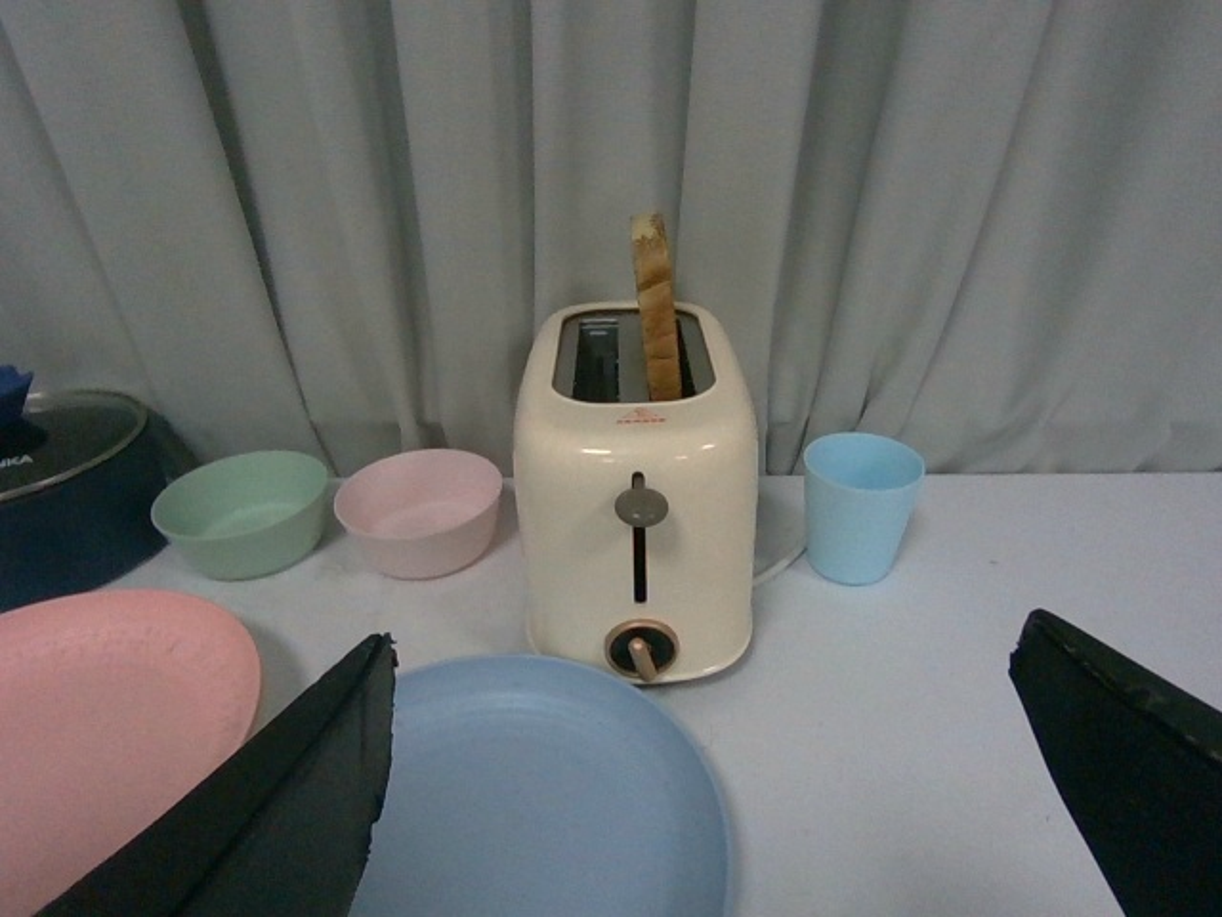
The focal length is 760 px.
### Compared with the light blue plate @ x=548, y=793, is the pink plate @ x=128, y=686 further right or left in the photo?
Left

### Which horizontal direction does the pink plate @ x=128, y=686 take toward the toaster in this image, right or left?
Right

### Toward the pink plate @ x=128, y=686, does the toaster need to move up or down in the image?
Down

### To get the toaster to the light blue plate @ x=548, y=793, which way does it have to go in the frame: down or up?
Down

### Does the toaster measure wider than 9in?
Nope

